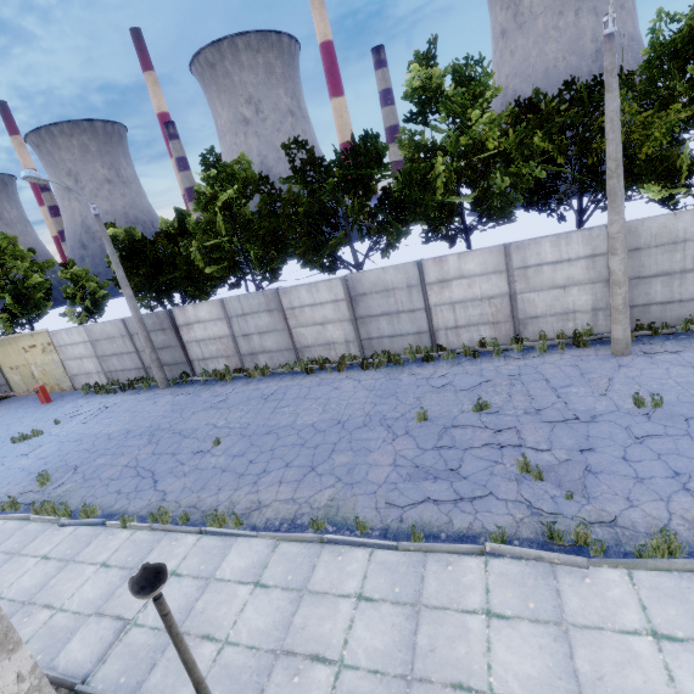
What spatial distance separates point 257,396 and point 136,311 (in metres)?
7.70

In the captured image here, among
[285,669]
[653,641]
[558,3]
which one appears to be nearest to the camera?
[653,641]

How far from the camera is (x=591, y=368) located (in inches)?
458

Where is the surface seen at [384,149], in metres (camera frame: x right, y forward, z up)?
(1.53, 15.99, 8.27)

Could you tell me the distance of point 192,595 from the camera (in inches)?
289

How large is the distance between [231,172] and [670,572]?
20.8 m

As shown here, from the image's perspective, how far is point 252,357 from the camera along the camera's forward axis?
18.3 metres

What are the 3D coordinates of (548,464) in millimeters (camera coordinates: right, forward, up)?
(4257, 8415, -2476)

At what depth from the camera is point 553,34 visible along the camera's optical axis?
6062 centimetres

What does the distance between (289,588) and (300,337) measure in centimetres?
1115

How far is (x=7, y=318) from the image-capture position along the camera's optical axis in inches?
1087

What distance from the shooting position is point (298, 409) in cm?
1365

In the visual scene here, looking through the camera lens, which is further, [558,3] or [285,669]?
[558,3]

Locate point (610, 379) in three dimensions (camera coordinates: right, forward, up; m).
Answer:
(7.28, 10.93, -0.88)

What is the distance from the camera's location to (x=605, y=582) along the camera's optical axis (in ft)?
19.4

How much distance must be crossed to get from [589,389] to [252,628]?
32.1ft

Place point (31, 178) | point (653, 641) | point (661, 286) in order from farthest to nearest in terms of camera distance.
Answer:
point (31, 178)
point (661, 286)
point (653, 641)

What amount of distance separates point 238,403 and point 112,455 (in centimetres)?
455

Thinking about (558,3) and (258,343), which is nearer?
(258,343)

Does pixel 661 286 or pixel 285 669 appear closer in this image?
pixel 285 669

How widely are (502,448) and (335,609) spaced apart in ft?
16.6

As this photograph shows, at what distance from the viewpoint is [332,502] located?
8851 mm

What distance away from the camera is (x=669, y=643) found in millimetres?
5057
